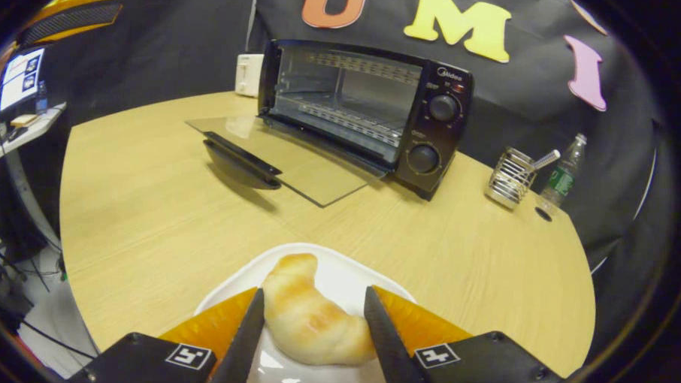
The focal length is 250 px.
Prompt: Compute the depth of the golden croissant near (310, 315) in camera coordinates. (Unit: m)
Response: 0.109 m, roughly.

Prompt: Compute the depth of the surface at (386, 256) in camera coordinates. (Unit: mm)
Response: Depth: 213 mm.

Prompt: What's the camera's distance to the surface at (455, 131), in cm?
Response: It's roughly 24.5 cm from the lens.

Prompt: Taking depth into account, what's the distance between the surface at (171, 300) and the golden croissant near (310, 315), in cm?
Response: About 10.0 cm.

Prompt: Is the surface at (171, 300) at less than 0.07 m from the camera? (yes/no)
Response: No

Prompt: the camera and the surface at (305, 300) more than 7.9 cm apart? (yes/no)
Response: Yes

